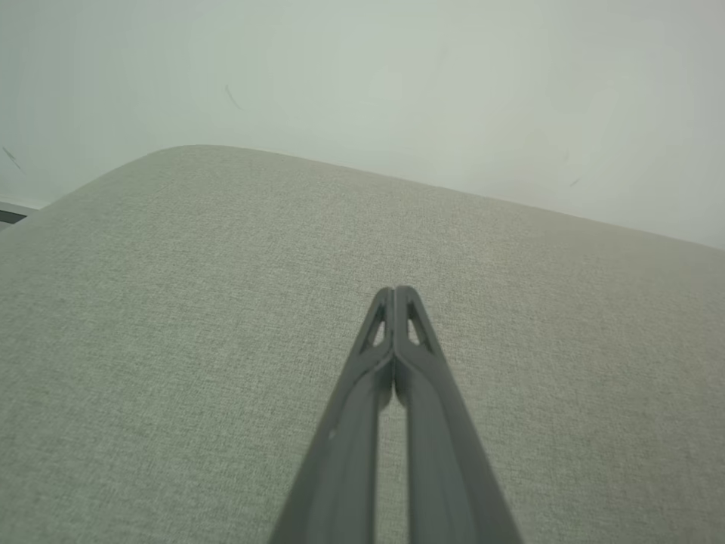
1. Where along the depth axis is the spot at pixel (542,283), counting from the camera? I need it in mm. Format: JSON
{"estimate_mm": 298}
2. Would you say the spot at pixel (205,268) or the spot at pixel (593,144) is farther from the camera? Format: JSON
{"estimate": "spot at pixel (593,144)"}
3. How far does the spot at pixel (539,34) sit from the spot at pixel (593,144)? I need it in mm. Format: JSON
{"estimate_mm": 188}
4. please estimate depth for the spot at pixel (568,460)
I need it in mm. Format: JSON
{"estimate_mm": 185}
